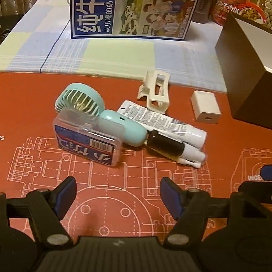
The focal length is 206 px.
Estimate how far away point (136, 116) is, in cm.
31.1
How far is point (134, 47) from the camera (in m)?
0.423
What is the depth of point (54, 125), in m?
0.234
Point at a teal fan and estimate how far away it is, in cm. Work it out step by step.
Pixel: (79, 98)
Endpoints: (59, 96), (103, 100)
Size in the image = √((103 − 59)² + (100 − 96)²) = 44 px
Real size ≈ 5.9 cm
Depth = focal length × real size ÷ size in the image = 206 × 5.9 ÷ 44 = 27.6 cm
